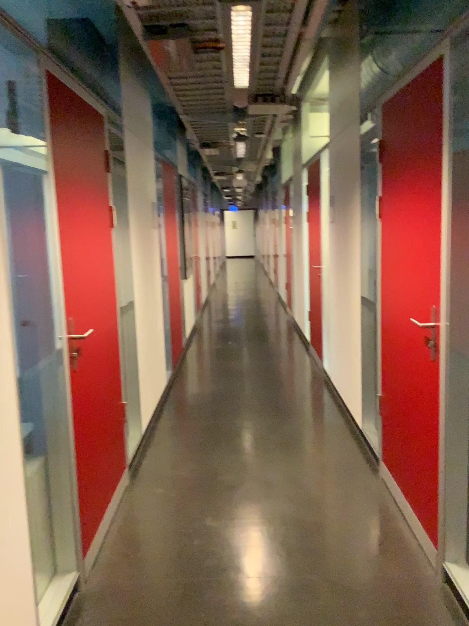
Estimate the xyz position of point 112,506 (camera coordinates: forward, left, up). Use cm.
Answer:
(301, 65, -102)

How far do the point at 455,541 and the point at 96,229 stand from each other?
2113mm

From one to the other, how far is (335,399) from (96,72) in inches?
114

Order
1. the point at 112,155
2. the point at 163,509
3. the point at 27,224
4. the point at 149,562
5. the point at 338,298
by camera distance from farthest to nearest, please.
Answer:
1. the point at 338,298
2. the point at 112,155
3. the point at 163,509
4. the point at 149,562
5. the point at 27,224

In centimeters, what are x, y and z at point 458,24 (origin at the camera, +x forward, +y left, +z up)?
(202, -81, 105)

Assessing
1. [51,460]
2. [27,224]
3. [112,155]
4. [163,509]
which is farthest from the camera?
[112,155]

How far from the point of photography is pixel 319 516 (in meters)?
2.89

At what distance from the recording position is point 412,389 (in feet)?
8.70

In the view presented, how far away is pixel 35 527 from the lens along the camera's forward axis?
2161 mm

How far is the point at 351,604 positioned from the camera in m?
2.25

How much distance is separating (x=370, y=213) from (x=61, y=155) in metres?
1.76

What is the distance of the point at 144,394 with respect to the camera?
4190 millimetres

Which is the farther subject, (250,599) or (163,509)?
(163,509)

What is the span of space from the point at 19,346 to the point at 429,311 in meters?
1.64

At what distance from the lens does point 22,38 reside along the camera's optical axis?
202 centimetres

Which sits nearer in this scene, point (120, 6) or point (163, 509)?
point (120, 6)

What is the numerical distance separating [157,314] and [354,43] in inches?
102

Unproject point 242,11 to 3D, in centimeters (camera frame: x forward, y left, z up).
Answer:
(215, -3, 117)

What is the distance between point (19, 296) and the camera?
7.07ft

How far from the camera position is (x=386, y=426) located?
10.1ft

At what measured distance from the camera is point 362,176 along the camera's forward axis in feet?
11.2

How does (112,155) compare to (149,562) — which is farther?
(112,155)

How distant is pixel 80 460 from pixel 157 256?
8.89 feet
